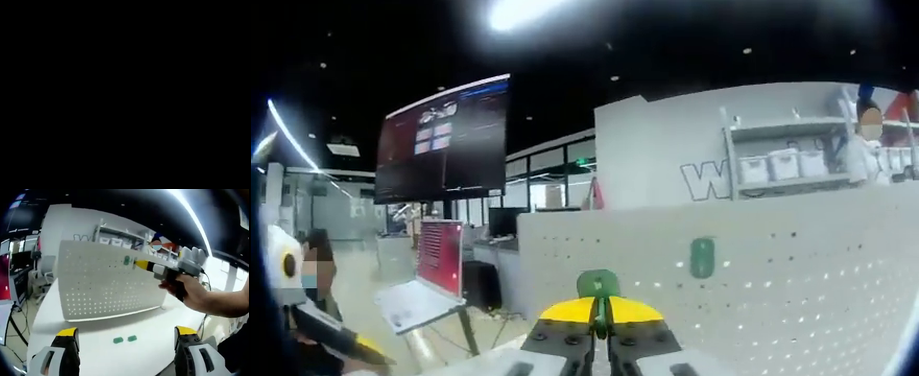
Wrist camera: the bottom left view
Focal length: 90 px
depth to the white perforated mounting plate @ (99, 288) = 39 cm
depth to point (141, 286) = 51 cm
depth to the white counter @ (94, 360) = 21 cm
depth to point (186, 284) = 18 cm
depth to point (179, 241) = 380 cm
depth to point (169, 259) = 350 cm
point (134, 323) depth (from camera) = 46 cm
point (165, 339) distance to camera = 35 cm
